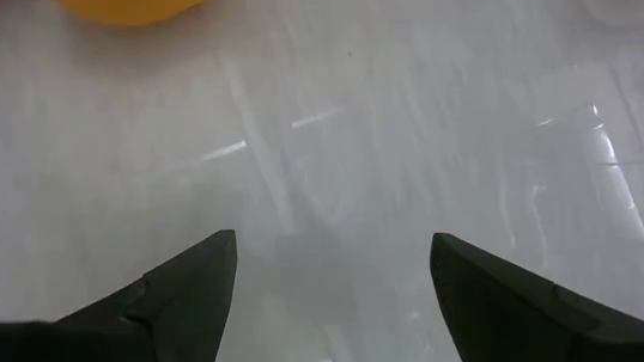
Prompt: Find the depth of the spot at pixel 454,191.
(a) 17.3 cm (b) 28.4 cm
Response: a

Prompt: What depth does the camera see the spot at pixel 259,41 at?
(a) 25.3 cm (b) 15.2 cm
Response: b

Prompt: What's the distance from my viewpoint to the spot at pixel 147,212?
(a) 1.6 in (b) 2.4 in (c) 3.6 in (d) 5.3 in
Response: d

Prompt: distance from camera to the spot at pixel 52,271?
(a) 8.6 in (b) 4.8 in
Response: b

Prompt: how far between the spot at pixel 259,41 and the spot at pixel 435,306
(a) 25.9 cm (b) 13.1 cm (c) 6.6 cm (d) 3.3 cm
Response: b

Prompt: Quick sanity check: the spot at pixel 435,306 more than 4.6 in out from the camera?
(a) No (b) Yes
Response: b

